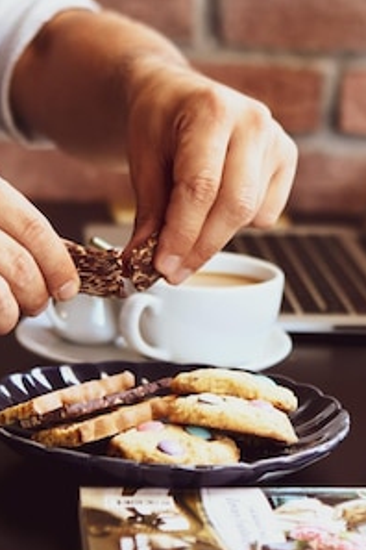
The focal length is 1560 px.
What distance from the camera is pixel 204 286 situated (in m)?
1.10

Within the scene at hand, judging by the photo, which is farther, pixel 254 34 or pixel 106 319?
pixel 254 34

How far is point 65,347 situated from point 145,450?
286 mm

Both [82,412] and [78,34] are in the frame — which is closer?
[82,412]

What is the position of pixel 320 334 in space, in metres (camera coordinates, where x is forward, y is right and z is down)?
(1.17, 0.10, 0.04)

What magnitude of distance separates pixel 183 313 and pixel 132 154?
0.21 metres

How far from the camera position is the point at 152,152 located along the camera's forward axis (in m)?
1.16

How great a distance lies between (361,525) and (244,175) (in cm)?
33

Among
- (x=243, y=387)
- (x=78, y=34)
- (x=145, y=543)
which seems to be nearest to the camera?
(x=145, y=543)

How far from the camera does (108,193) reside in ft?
5.51

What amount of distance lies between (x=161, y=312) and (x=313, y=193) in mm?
676

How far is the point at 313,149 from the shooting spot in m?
1.67

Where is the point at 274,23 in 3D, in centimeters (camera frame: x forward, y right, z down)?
(163, 10, -26)

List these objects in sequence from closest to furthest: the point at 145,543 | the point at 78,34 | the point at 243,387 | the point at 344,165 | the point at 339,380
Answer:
the point at 145,543 < the point at 243,387 < the point at 339,380 < the point at 78,34 < the point at 344,165

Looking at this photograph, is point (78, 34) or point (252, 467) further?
point (78, 34)

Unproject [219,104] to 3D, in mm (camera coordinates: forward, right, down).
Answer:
(1088, 25, -119)

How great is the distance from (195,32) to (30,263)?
2.48 ft

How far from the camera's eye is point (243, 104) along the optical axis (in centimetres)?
109

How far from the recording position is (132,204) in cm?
155

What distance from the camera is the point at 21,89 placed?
149 cm

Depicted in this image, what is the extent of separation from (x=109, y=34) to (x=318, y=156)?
0.36 meters

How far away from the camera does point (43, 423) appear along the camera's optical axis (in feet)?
2.81

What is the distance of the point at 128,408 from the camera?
86 cm
